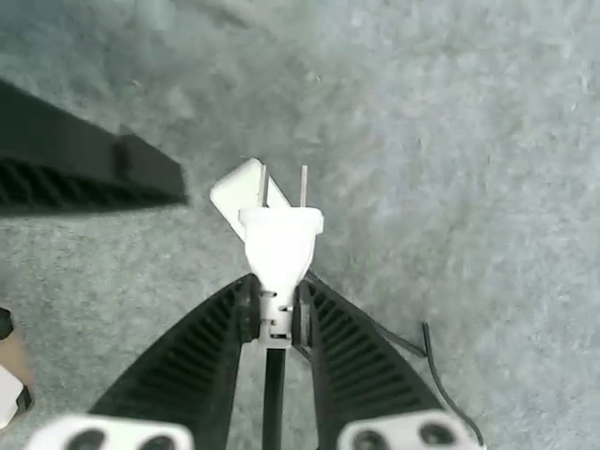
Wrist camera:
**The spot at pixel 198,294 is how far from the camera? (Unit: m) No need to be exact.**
The camera is 0.25 m from the spot at pixel 198,294.

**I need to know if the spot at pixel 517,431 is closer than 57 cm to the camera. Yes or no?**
Yes.

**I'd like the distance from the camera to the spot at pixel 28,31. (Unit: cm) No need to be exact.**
19 cm from the camera.

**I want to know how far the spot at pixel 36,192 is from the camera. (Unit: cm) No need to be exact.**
Depth: 8 cm.

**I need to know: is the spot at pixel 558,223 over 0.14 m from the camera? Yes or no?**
Yes.

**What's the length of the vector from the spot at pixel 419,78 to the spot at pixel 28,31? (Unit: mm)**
The distance is about 187 mm.

